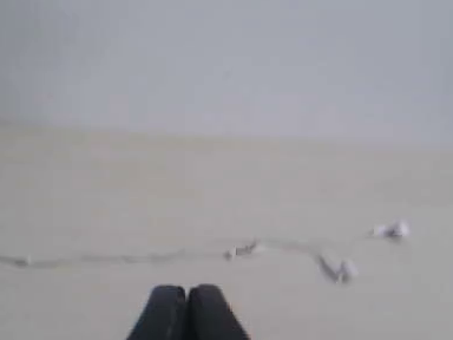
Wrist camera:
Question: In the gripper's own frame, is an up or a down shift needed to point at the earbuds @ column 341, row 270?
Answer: down

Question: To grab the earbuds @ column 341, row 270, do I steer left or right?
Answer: right

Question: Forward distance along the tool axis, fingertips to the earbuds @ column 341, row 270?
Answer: 0.328 m

